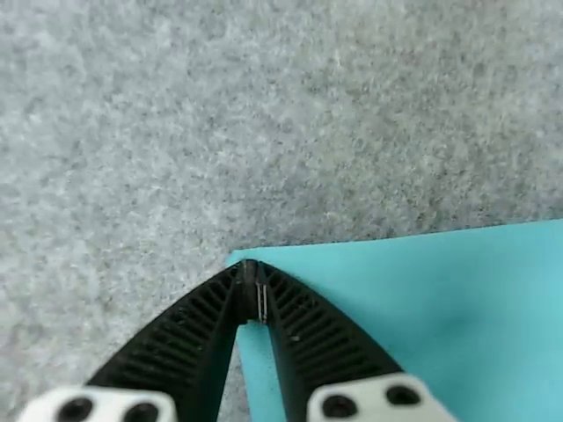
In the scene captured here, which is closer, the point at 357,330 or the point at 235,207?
the point at 357,330

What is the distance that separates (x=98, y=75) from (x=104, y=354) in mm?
86

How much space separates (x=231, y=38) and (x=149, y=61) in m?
0.025

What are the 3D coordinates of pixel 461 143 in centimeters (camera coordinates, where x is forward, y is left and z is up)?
(12.6, -6.0, 2.0)

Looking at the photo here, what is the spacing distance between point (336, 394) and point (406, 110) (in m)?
0.086

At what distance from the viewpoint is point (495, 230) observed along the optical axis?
0.125 meters

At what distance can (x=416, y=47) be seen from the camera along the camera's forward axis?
0.122 meters

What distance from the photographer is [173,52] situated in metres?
0.117

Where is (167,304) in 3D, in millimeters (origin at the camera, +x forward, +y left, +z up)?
(126, 32, -31)

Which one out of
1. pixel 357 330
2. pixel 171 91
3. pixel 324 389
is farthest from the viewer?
pixel 171 91

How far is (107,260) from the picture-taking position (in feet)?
0.404

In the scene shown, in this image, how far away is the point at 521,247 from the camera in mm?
125

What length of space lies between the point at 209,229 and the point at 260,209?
0.017 meters

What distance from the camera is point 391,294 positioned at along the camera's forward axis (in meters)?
0.125

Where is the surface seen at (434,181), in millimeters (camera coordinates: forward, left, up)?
(127, -52, 8)

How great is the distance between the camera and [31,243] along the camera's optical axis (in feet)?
0.397

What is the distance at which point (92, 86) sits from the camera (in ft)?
0.382

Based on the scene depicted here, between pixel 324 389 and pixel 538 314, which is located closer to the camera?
pixel 324 389

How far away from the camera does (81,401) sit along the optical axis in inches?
2.89

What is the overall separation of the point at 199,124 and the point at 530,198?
4.24 inches

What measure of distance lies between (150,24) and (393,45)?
0.235 ft

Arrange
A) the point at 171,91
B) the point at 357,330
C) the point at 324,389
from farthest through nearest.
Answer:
the point at 171,91 > the point at 357,330 > the point at 324,389

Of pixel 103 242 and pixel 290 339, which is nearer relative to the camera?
pixel 290 339
